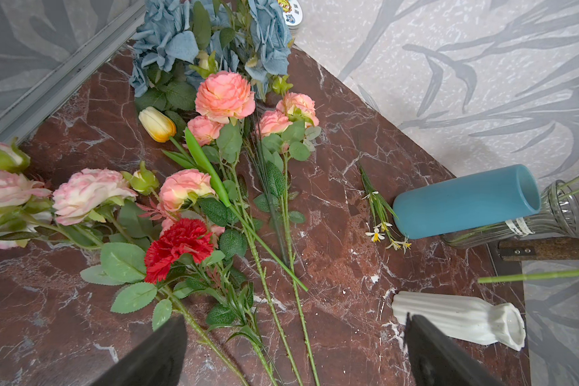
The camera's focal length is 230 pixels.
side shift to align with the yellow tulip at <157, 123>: 18.0 cm to the left
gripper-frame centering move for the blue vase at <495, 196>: 30.4 cm to the right; 6.1 cm down
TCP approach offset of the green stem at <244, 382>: 10.0 cm
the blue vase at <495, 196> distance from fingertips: 39.5 cm
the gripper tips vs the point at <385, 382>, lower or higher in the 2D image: higher
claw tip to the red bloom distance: 17.4 cm
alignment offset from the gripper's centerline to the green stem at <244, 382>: 6.7 cm to the left; 24.4 cm down
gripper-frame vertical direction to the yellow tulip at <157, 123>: up
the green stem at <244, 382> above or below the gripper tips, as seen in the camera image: below
